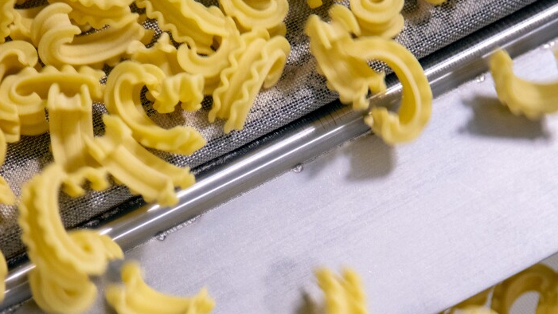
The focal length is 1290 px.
1. Along its longest axis, how long is the yellow pasta piece at (60, 249)? I need it in mm. Roughly is fine. Write numbers in words.
Thirty-eight millimetres
